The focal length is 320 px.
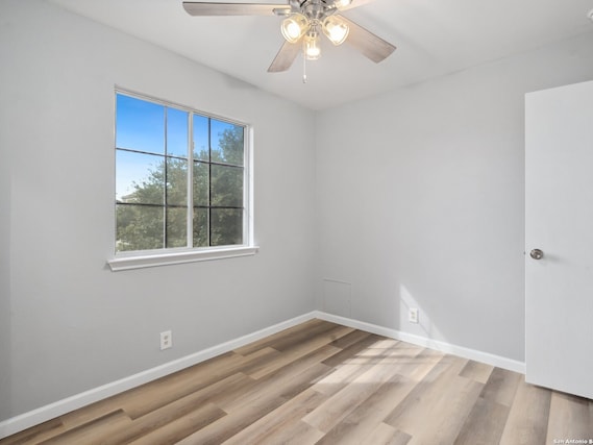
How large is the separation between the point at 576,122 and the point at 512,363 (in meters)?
1.76

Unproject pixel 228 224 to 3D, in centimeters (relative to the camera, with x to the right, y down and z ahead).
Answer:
(-62, 2, 299)

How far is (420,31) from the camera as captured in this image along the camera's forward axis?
6.96 feet

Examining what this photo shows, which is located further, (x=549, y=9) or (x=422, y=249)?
(x=422, y=249)

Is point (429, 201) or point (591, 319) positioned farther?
point (429, 201)

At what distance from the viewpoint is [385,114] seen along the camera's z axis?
10.3 feet

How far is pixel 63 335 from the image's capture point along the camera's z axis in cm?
200

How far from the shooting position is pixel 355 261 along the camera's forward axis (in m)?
3.40

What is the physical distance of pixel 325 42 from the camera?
2.27 m

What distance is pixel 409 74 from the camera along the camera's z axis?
2742mm

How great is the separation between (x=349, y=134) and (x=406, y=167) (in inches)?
29.9

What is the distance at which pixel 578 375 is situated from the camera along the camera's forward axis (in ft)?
6.55

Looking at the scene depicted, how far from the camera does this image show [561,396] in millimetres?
2033

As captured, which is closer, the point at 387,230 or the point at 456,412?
the point at 456,412

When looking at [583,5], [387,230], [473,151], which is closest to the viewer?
[583,5]

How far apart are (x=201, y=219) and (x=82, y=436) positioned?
61.7 inches

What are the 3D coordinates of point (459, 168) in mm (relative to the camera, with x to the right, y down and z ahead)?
(1363, -454, 2665)

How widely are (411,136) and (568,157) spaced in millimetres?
1224

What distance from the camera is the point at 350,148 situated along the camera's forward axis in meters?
3.41

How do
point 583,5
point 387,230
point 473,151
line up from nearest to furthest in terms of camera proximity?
point 583,5 → point 473,151 → point 387,230

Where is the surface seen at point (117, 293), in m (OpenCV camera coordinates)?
(-1.19, 0.47, 2.21)

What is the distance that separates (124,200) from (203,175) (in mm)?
669

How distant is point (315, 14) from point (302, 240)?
2.38 m
